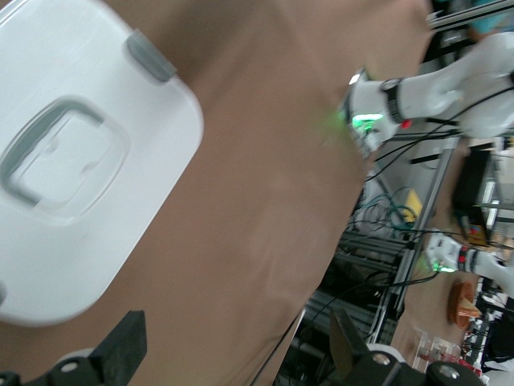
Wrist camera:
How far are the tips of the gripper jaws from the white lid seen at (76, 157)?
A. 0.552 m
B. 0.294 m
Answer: B
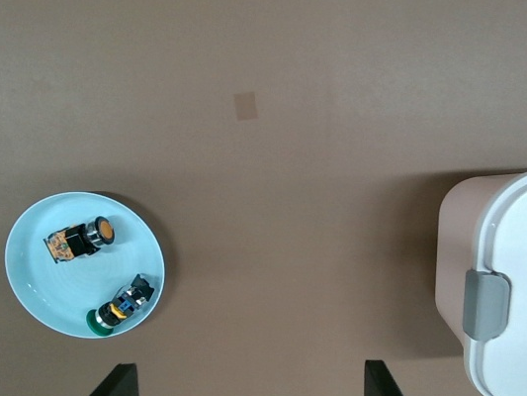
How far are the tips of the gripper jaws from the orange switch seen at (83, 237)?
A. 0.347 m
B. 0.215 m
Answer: A
